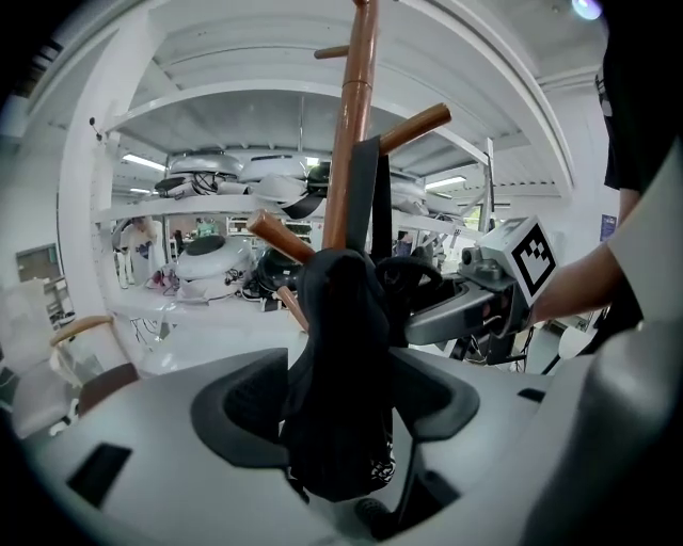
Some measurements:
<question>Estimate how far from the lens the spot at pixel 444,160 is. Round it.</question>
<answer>~0.86 m</answer>
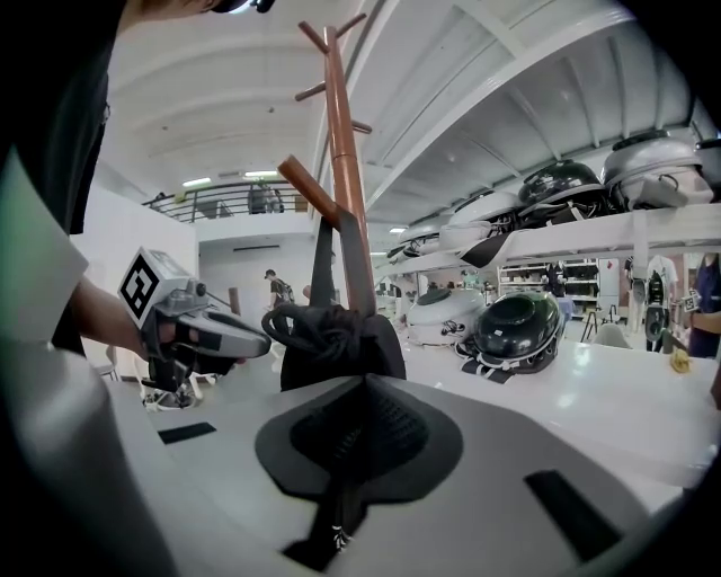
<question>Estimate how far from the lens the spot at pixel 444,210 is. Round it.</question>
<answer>~1.30 m</answer>
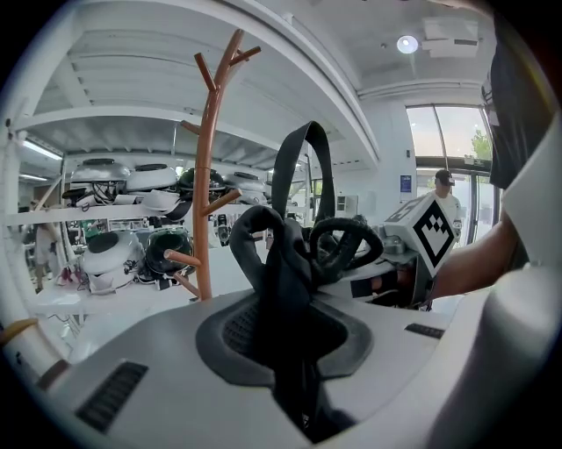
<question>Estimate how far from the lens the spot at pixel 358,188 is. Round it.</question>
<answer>~4.12 m</answer>
